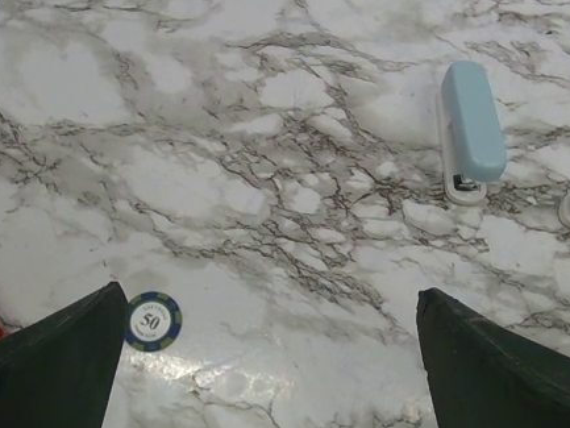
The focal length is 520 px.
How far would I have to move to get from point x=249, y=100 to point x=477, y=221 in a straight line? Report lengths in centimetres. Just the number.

19.8

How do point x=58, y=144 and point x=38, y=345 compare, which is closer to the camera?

point x=38, y=345

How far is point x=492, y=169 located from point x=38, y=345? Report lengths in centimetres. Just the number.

30.9

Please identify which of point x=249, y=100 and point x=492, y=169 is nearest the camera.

point x=492, y=169

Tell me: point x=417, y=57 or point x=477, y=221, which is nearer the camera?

point x=477, y=221

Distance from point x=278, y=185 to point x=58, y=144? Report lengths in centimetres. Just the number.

16.9

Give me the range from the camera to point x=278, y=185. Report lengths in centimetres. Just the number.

38.3

